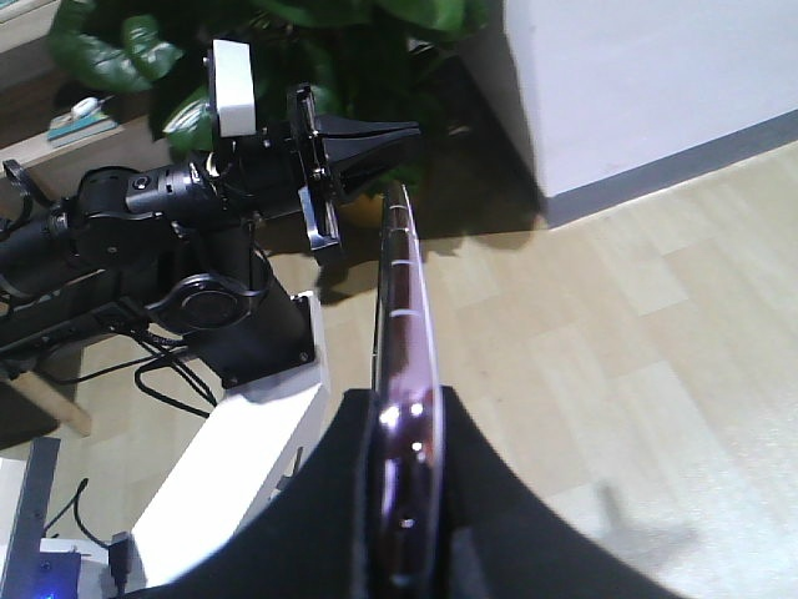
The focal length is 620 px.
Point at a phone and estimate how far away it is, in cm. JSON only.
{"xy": [402, 325], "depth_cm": 11.3}
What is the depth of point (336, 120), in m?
0.443
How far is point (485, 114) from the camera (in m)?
1.842
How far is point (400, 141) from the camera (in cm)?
44.2
